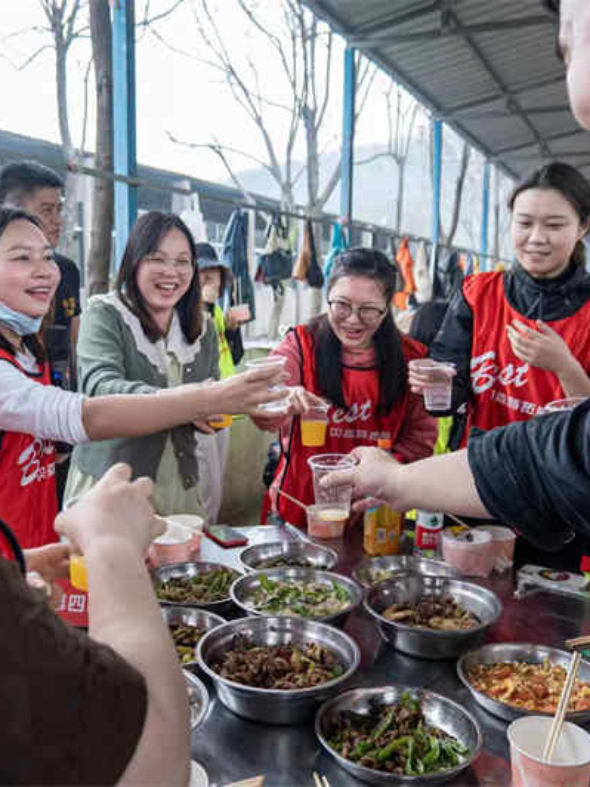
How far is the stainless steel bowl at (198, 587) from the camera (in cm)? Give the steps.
Edges: (153, 570), (235, 582)
Physical span ≈ 30.2 cm
Apparent span = sqrt((235 - 153)^2 + (582 - 570)^2) = 83 px
Focal length ≈ 680 px
Distance from the camera = focal length * physical span / apparent span = 680 * 30.2 / 83 = 247.4 cm
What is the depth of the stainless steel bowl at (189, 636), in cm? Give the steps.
Edges: (165, 620), (225, 620)
Physical span ≈ 18.7 cm
Apparent span = 225 - 165 = 60 px
Distance from the camera = focal length * physical span / apparent span = 680 * 18.7 / 60 = 211.9 cm
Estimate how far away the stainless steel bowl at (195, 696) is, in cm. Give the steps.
Edges: (186, 669), (194, 730)
Physical span ≈ 15.3 cm
Apparent span = sqrt((194 - 186)^2 + (730 - 669)^2) = 62 px
Distance from the camera = focal length * physical span / apparent span = 680 * 15.3 / 62 = 167.8 cm
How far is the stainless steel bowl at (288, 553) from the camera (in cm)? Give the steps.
Edges: (239, 555), (337, 555)
Physical span ≈ 38.9 cm
Apparent span = 337 - 239 = 98 px
Distance from the camera = focal length * physical span / apparent span = 680 * 38.9 / 98 = 269.9 cm
